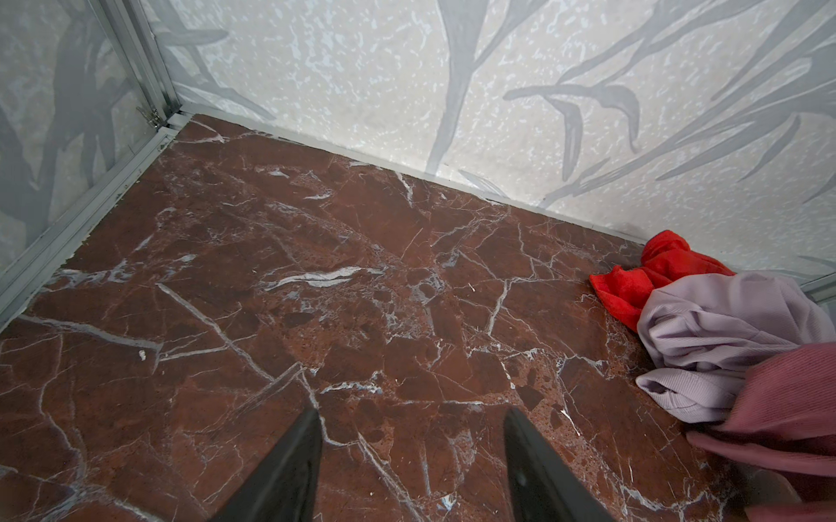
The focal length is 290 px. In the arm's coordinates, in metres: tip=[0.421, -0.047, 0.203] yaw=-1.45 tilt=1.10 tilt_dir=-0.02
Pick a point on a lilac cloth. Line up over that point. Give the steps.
Lilac cloth: pixel (715, 323)
Where the gripper would land: (351, 463)
Offset right in the image ≈ 0.359 m
Offset up in the image ≈ 0.115 m
Image right, in the arm's axes = (cos(yaw), sin(yaw)) = (cos(-1.45), sin(-1.45)) = (0.121, -0.993)
Image up, in the arm's axes = (-sin(yaw), cos(yaw)) = (0.993, 0.121)
Move = offset right · image right + offset up · image up = 0.359 · (0.121, -0.993) + 0.115 · (0.993, 0.121) = (0.158, -0.343) m
New position = tip + move = (0.421, -0.047) + (0.158, -0.343) = (0.579, -0.390) m
Distance to move = √(0.158² + (-0.343)²) = 0.378 m
Lined up to begin with (within 0.02 m)? 0.378 ≥ 0.02, so no
